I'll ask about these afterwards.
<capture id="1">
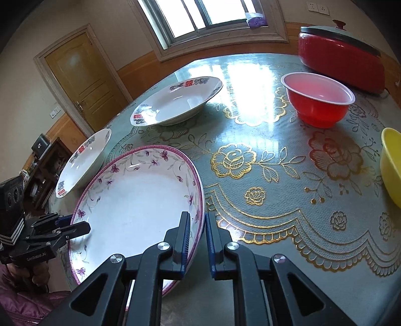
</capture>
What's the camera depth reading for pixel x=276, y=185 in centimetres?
14.3
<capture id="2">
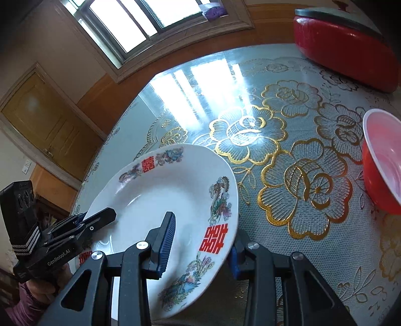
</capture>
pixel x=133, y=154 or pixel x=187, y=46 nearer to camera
pixel x=133, y=154
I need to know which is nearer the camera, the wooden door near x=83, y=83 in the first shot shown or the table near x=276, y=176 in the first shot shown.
table
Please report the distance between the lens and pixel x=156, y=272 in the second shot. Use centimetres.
6.2
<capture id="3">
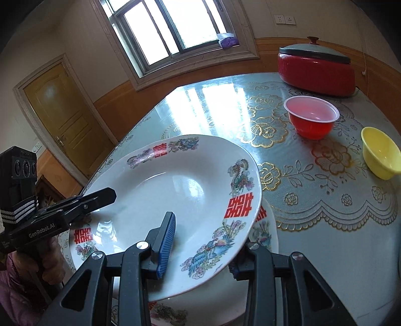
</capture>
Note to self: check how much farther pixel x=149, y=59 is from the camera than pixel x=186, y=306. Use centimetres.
124.3
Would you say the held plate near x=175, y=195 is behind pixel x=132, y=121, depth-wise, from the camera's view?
No
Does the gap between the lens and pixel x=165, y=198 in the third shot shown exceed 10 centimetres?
Yes
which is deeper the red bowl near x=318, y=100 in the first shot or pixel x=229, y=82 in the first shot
pixel x=229, y=82 in the first shot
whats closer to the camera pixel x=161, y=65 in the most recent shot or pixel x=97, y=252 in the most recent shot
pixel x=97, y=252 in the most recent shot
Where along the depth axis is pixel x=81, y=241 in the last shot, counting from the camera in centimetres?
11.4
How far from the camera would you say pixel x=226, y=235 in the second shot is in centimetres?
8.4
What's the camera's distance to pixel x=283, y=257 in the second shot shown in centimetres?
6.5
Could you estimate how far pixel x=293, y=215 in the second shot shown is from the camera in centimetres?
11.6
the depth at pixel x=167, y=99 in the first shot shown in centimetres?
33.5
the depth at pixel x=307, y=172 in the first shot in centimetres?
13.6
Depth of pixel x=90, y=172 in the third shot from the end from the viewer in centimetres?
23.8
